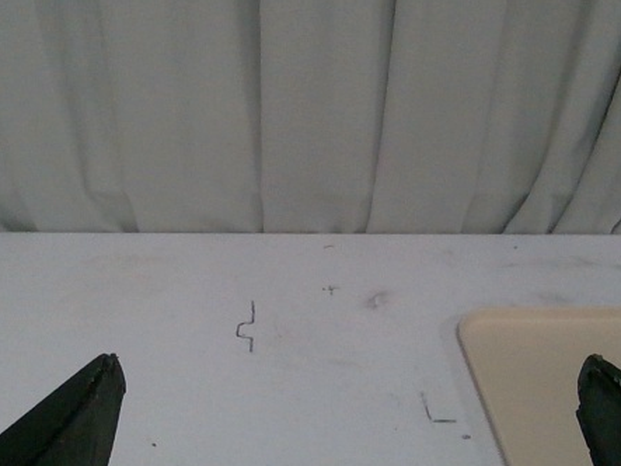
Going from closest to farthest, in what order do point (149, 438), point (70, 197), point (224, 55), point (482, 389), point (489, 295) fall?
point (149, 438), point (482, 389), point (224, 55), point (489, 295), point (70, 197)

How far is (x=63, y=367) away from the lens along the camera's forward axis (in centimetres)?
45.5

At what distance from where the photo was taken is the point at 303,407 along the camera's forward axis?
0.424m

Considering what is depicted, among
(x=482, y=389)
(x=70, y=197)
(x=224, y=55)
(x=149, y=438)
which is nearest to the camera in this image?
(x=149, y=438)

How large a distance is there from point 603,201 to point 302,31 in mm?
386

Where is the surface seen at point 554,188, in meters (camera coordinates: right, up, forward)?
(0.264, 0.048, 0.616)

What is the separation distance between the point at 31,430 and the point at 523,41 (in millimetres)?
550

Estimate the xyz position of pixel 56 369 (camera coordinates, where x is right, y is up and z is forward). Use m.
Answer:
(-0.210, -0.113, 0.452)

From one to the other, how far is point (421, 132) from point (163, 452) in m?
0.372

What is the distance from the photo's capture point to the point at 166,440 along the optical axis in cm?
39.3

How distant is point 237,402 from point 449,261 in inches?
11.39

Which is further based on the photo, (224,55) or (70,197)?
(70,197)

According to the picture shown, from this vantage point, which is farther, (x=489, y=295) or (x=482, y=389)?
(x=489, y=295)

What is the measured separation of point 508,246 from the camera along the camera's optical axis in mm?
635

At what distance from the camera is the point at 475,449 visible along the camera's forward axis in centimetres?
39.3

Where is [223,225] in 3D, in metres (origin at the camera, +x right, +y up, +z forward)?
(-0.098, 0.009, 0.629)

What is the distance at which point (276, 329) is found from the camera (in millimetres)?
502

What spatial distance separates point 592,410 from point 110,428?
83 mm

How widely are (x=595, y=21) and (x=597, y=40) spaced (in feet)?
0.057

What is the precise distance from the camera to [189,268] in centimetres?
58.4

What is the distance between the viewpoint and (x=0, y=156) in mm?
565

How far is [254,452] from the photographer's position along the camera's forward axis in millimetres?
387

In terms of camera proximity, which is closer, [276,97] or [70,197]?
[276,97]
